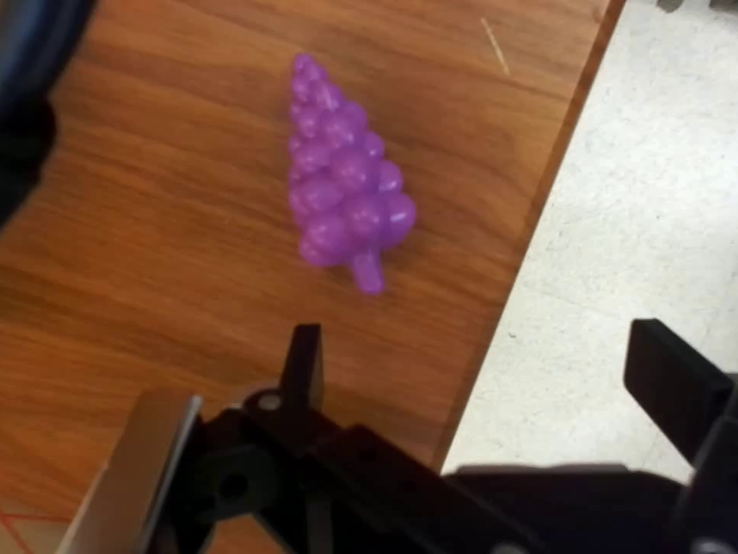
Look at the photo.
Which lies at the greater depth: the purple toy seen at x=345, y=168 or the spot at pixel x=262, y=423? My answer is the purple toy seen at x=345, y=168.
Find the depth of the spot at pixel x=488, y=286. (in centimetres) About 21.9 cm from the camera.
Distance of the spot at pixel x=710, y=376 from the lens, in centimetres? It's about 12.5 cm away.
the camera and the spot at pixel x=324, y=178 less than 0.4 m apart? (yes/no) Yes
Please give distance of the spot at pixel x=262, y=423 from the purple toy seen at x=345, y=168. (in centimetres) About 9.6 cm.
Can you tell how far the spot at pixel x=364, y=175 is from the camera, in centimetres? 17.9 cm from the camera.
